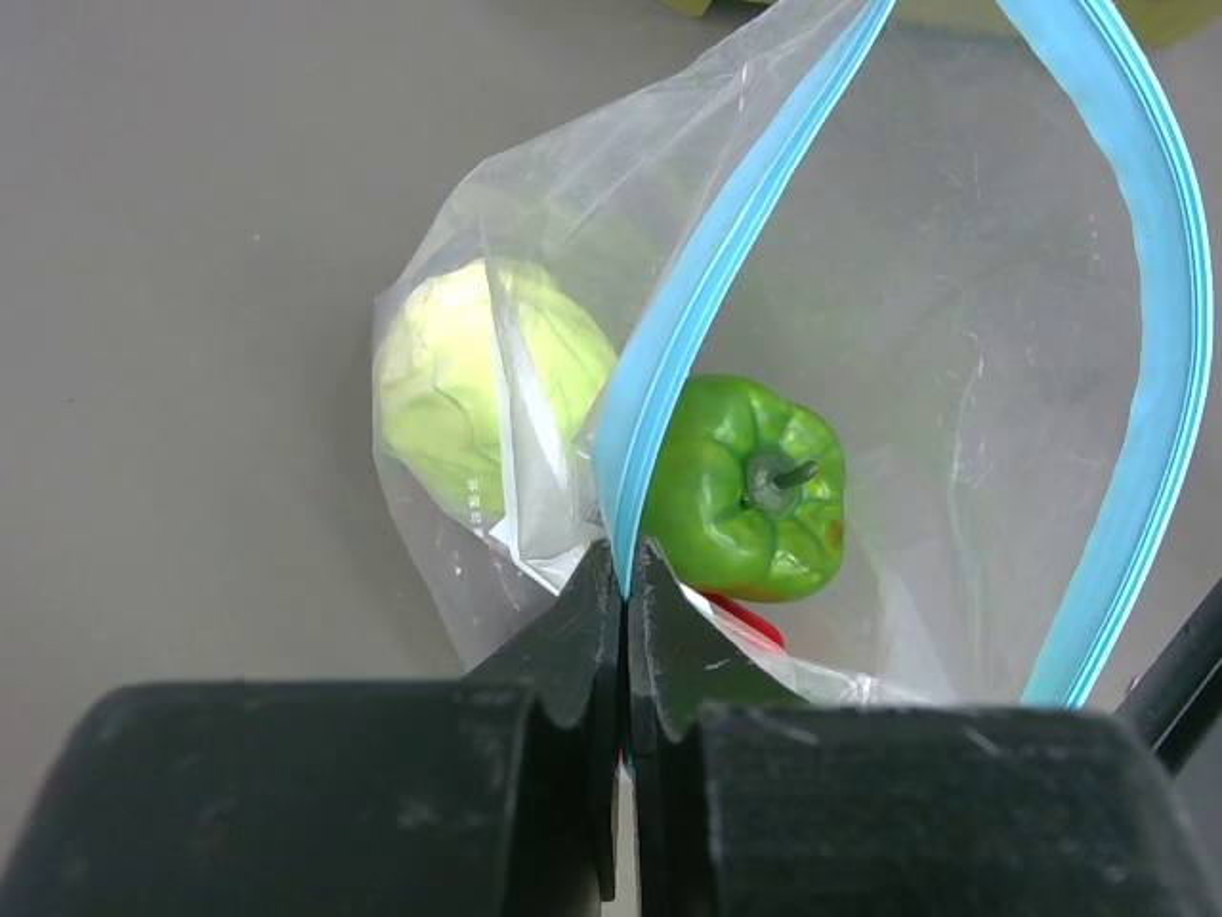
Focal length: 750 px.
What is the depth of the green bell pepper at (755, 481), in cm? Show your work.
True size ~ 6.7 cm
Edge pixels: (727, 595), (777, 395)
Apparent size = sqrt((777 - 727)**2 + (595 - 395)**2) = 206 px
Depth = focal length * true size / apparent size = 750 * 6.7 / 206 = 24.4 cm
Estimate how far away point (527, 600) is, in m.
0.317
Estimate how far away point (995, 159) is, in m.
0.400
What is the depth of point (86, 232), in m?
0.314
